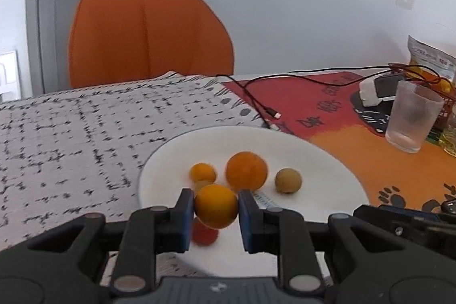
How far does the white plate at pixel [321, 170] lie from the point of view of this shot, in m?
The white plate at pixel [321, 170] sits about 0.30 meters away.
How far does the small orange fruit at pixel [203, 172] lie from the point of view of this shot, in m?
The small orange fruit at pixel [203, 172] sits about 0.28 meters away.
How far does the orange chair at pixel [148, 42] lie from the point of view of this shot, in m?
The orange chair at pixel [148, 42] sits about 0.78 meters away.
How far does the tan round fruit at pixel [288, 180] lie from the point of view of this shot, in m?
The tan round fruit at pixel [288, 180] sits about 0.28 meters away.
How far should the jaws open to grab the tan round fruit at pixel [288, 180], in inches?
1 inch
